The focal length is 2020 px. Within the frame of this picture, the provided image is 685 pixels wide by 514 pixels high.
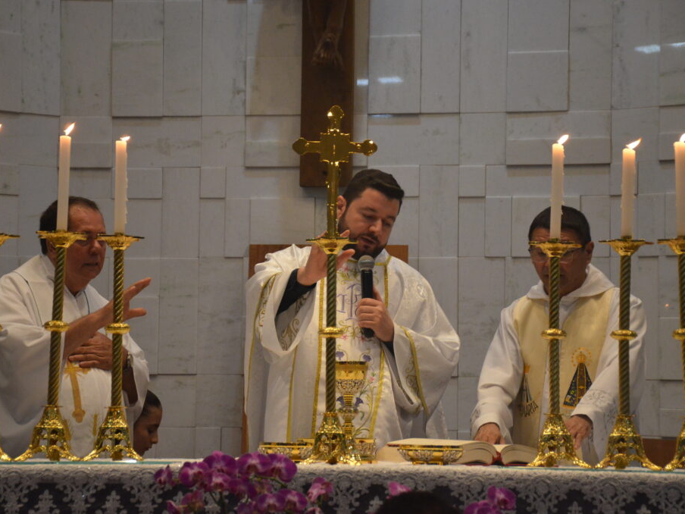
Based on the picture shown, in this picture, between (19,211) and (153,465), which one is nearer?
(153,465)

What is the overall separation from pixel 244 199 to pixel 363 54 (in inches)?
50.9

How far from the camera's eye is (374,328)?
29.4ft

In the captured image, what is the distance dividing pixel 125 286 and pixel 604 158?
3.33 m

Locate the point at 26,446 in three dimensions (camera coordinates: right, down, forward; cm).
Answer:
(-135, 81, 862)

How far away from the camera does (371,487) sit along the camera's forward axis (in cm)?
598

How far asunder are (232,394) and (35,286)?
175 inches

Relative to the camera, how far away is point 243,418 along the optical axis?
13423 mm

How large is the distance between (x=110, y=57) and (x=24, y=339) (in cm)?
626

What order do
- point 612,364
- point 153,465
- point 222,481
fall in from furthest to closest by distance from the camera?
point 612,364 → point 153,465 → point 222,481

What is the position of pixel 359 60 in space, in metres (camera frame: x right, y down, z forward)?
(0.12, -1.35, 13.92)

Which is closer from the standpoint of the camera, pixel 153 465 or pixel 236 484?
pixel 236 484

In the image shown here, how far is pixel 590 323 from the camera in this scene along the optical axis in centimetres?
961

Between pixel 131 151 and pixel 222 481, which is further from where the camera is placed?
pixel 131 151

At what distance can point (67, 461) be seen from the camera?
20.8 ft

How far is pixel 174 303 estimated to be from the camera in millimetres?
13742

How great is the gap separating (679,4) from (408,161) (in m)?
2.09

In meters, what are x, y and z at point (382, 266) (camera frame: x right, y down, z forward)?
(0.21, 0.05, 10.70)

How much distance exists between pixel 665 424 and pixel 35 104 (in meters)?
4.73

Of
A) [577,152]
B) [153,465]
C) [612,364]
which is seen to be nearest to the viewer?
[153,465]

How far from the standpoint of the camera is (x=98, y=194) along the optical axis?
13.8 meters

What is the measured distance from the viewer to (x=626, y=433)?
651cm

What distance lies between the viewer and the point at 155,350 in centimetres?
1365
